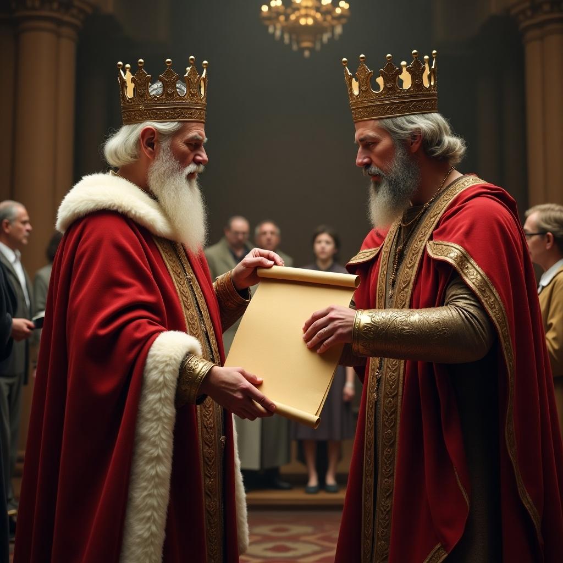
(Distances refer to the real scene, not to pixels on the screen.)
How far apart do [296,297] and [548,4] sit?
19.3 feet

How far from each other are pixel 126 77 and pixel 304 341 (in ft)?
4.16

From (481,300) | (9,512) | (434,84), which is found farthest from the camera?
(9,512)

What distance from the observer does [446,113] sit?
9.52m

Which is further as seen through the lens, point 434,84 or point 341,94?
point 341,94

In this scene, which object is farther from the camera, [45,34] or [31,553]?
[45,34]

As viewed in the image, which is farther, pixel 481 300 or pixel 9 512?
pixel 9 512

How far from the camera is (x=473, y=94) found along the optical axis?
30.7ft

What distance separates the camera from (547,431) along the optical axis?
2.40 metres

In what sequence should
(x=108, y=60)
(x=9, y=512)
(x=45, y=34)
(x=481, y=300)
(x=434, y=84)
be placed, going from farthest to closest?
(x=108, y=60) > (x=45, y=34) > (x=9, y=512) > (x=434, y=84) > (x=481, y=300)

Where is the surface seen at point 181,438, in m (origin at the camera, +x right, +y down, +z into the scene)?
(-0.33, 0.51, 2.55)

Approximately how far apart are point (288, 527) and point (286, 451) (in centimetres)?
105

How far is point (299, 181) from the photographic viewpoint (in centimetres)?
1004

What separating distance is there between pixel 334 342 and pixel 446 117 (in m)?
7.54

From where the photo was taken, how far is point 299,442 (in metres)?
7.27

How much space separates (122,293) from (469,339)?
1.05 meters

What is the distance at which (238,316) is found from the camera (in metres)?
3.21

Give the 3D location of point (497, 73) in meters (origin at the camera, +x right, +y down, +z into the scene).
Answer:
(2.51, -2.41, 9.09)

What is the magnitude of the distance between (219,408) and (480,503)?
3.08 feet

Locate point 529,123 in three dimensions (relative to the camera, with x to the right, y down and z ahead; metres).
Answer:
(2.35, -1.50, 7.43)

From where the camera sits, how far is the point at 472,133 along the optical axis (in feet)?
31.0

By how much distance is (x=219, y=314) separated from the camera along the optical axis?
309cm

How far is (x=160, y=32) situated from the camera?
9.12m
